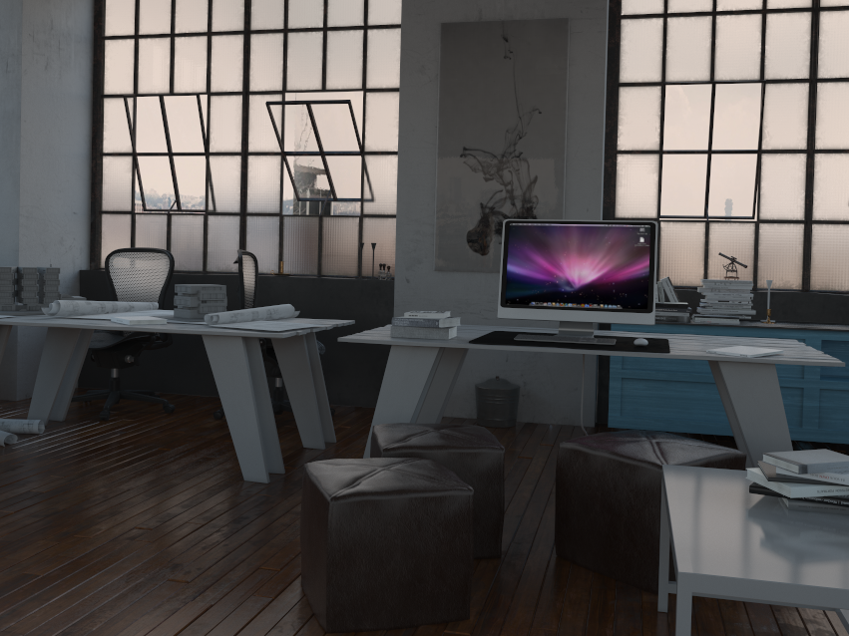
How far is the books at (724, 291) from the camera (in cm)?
549.0
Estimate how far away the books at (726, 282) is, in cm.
545.9
